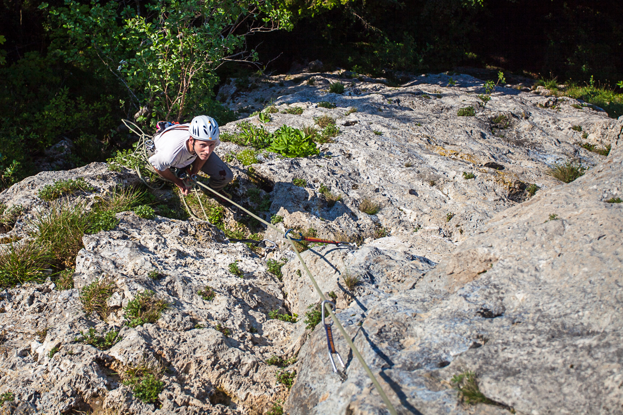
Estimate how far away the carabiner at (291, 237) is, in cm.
507.0
